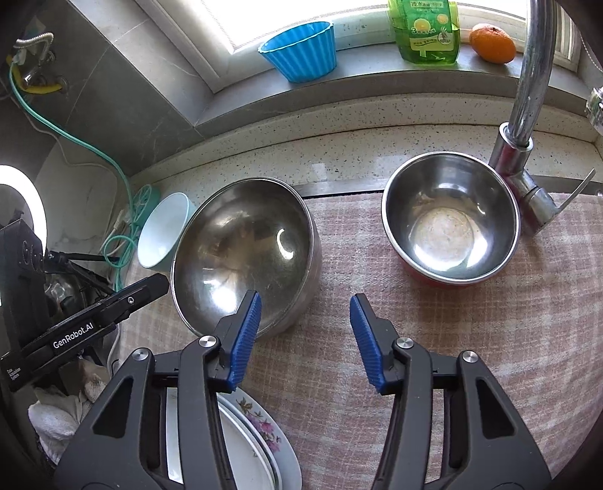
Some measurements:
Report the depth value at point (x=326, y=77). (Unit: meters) About 0.263 meters
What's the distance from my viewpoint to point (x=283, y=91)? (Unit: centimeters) About 28.6 centimeters
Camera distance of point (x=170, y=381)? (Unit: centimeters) About 6.1 centimeters
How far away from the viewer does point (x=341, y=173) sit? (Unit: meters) About 0.295 meters
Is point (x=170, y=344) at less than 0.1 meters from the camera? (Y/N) N
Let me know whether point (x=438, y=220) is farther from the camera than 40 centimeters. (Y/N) N
